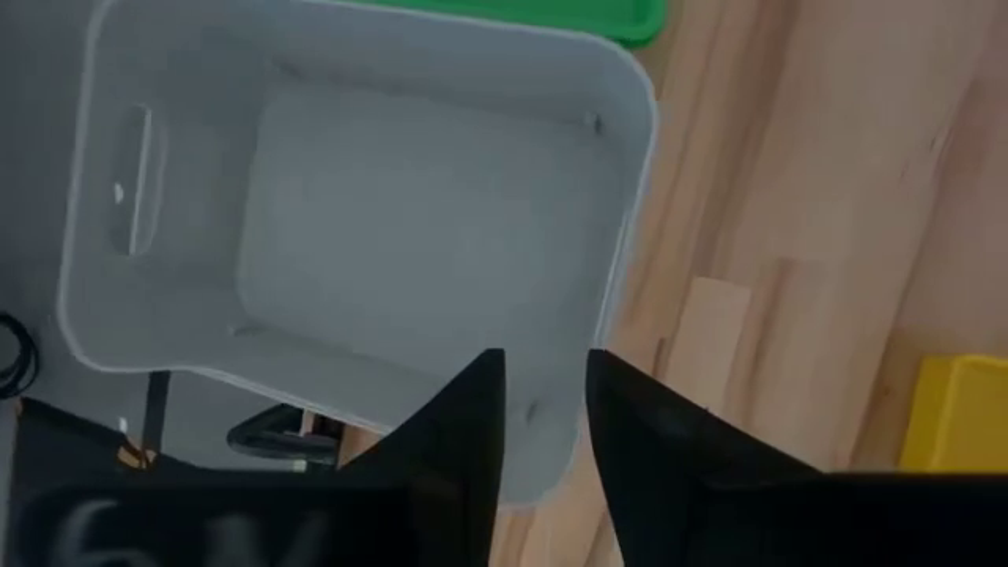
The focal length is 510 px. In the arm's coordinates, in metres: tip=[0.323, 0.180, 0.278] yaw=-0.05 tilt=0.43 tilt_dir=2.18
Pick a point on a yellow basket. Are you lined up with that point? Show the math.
Yellow basket: at (956, 432)
Going straight down, the gripper lands at: (625, 308)
Error right in the image ≈ 0.198 m
Error up in the image ≈ -0.072 m
Image right, in the arm's axes = (cos(yaw), sin(yaw)) = (cos(-0.05), sin(-0.05)) = (0.999, -0.050)
Image up, in the arm's axes = (-sin(yaw), cos(yaw)) = (0.050, 0.999)
Move = error right × image right + error up × image up = 0.198 × (0.999, -0.050) + (-0.072) × (0.050, 0.999) = (0.194, -0.082) m
New position = tip + move = (0.323, 0.180) + (0.194, -0.082) = (0.517, 0.098) m
Length of the move = √(0.194² + (-0.082)²) = 0.211 m
Lined up (within 0.02 m)? 0.211 ≥ 0.02, so no
